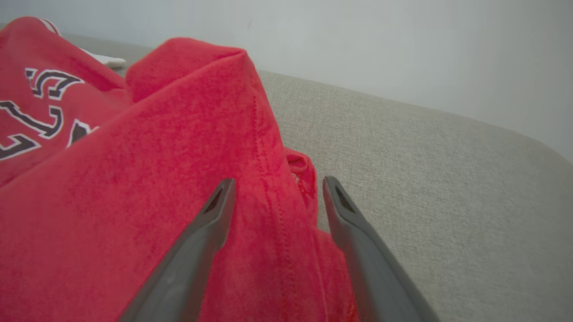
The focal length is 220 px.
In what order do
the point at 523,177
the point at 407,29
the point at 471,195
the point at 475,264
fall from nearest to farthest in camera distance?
the point at 475,264
the point at 471,195
the point at 523,177
the point at 407,29

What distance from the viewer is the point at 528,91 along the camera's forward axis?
1.214 feet

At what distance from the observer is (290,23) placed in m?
0.379

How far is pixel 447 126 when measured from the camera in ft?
0.818

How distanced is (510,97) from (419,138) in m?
0.341

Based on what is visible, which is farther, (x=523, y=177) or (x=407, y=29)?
(x=407, y=29)

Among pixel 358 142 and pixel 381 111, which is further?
pixel 381 111

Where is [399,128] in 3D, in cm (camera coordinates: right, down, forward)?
(11.6, -5.1, 22.7)

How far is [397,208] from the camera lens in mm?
155

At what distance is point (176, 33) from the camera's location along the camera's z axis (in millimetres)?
429

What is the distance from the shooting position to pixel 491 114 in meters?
0.415

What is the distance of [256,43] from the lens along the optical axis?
0.415 m

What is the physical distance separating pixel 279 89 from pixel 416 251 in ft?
0.683

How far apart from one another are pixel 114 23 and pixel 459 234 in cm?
66.2

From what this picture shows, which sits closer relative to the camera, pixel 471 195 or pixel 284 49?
pixel 471 195

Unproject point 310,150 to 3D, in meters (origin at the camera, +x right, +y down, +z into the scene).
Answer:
(0.019, -0.022, 0.182)

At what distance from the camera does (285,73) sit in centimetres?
44.5

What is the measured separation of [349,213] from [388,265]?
0.025 meters

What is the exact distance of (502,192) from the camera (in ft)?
0.603

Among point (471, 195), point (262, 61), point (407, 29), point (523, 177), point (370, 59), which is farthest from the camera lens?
point (262, 61)

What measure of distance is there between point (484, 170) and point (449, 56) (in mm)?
272

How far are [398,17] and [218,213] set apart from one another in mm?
421

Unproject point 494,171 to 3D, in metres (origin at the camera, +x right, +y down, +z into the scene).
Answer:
(0.195, -0.005, 0.201)
